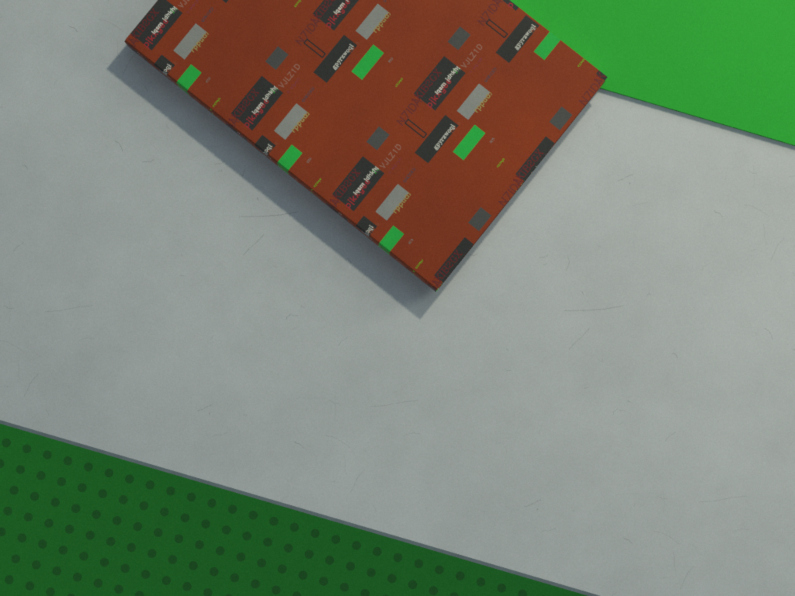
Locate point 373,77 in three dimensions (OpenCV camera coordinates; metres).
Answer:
(-0.013, -0.120, 0.928)

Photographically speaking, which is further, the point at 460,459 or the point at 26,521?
the point at 26,521

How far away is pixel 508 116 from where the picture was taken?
0.93 metres

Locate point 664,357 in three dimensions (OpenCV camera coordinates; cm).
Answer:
(14.5, 3.2, 93.1)

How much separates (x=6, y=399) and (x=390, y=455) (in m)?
0.21

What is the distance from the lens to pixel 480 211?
92.2cm

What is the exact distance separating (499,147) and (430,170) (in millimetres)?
39

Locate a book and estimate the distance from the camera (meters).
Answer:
[382,105], 0.926 meters

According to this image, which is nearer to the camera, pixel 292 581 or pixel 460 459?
pixel 460 459

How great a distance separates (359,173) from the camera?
924 mm

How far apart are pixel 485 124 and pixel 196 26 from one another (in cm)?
16.6

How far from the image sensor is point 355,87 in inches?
36.51

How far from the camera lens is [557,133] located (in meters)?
0.93

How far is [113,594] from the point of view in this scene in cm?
152.9

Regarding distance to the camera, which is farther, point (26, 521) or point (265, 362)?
point (26, 521)

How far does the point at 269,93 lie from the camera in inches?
36.50

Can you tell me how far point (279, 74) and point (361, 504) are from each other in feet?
0.78

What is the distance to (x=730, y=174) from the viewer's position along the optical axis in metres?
0.94
